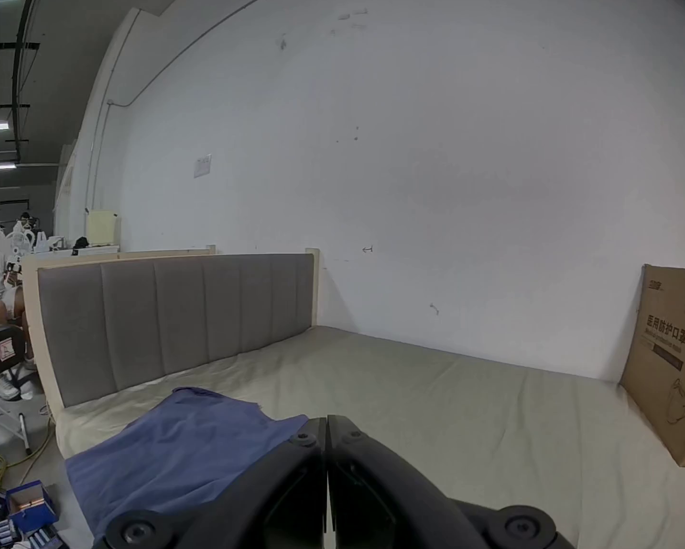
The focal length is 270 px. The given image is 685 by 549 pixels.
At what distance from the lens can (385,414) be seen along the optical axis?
599 mm

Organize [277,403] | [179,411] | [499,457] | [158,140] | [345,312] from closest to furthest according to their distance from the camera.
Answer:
[499,457], [179,411], [277,403], [345,312], [158,140]

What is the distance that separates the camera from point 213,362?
80.7 cm

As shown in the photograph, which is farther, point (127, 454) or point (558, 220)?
point (558, 220)

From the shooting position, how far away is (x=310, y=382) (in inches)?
29.24

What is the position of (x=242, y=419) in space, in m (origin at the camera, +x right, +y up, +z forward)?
(-0.226, -0.323, 0.527)

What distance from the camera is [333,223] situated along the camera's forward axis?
132.2 cm

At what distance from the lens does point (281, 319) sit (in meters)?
1.12

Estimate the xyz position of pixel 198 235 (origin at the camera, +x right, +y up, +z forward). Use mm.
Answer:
(-1092, 319, 1874)

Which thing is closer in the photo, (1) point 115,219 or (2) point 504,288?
(2) point 504,288

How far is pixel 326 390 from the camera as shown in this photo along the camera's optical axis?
70.0 centimetres

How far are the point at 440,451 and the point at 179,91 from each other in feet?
10.95

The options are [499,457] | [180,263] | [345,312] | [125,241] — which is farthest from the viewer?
[125,241]

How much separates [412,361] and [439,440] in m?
0.46

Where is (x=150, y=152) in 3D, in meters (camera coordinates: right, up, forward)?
(-2.071, 1.402, 2.315)

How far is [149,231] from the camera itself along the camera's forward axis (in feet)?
7.60

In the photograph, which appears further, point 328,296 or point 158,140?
point 158,140

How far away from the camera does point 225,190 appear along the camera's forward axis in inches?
66.71

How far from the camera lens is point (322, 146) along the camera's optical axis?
4.339ft

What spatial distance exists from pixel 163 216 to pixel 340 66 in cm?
197.7

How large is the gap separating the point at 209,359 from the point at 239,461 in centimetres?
48.6

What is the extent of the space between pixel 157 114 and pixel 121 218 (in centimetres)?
143.3

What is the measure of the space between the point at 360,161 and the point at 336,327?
0.82m
